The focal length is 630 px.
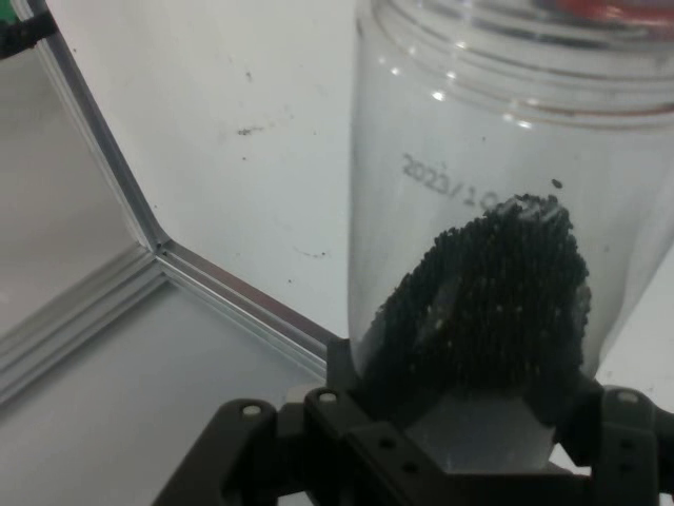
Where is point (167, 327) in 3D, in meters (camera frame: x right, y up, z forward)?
(-0.256, -0.112, 0.965)

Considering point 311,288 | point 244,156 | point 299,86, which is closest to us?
point 299,86

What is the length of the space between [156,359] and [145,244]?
8.00 inches

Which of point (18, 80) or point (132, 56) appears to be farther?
point (18, 80)

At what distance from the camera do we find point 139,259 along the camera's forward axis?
1023 millimetres

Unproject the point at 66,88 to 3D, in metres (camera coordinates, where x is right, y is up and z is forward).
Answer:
(-0.364, 0.223, 0.866)

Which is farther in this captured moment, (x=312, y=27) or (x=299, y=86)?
(x=299, y=86)

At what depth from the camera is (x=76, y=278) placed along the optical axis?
1.138m

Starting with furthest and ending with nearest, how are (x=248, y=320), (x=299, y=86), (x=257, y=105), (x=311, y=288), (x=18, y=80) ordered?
(x=18, y=80), (x=248, y=320), (x=311, y=288), (x=257, y=105), (x=299, y=86)

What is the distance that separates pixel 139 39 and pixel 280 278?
0.245 metres

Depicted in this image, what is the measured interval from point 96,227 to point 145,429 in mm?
552

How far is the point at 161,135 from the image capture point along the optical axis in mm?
611

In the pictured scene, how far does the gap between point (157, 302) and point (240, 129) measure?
595 mm

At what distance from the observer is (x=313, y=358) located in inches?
31.02

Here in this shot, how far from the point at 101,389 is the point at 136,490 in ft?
0.621

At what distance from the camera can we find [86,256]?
118.2 cm

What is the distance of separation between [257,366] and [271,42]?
21.64 inches

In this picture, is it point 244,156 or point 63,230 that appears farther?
point 63,230

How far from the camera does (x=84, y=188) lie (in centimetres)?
137.6

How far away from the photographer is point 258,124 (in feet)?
1.546

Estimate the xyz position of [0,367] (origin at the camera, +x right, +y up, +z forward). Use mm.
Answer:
(-472, -160, 901)

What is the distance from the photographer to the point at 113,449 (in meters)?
0.813

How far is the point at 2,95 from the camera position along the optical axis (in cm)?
185.3
